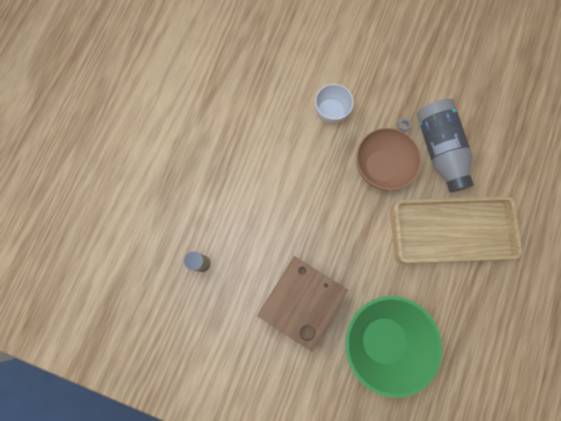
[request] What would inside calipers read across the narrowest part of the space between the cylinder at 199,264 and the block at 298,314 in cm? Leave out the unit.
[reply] 8.4
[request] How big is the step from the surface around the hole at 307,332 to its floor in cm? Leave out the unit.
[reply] 1.5
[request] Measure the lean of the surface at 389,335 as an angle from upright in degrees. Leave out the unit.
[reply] 90
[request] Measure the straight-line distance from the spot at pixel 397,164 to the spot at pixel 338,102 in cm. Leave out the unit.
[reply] 11.7
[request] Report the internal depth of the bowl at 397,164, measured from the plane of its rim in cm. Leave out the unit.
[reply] 3.1
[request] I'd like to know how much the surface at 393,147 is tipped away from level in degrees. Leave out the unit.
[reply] 44
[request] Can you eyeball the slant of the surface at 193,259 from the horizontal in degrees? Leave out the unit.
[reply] 0
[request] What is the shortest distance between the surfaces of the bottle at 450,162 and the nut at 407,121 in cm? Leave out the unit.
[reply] 1.0
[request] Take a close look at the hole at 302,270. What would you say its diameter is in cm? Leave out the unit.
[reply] 0.9
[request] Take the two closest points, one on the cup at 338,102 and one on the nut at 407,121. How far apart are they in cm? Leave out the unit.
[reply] 7.0
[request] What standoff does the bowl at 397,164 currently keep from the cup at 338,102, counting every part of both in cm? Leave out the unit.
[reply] 3.6
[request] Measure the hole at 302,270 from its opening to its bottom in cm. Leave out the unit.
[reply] 1.5
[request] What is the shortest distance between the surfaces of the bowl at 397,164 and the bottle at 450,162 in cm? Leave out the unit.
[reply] 1.9
